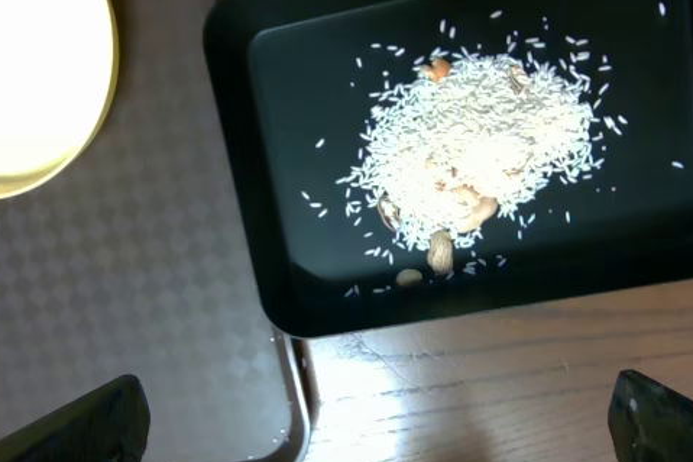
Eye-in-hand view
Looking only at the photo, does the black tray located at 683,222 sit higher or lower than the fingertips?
higher

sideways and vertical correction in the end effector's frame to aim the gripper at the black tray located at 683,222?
183 millimeters right, 31 millimeters down

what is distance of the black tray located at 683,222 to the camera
approx. 273 millimeters

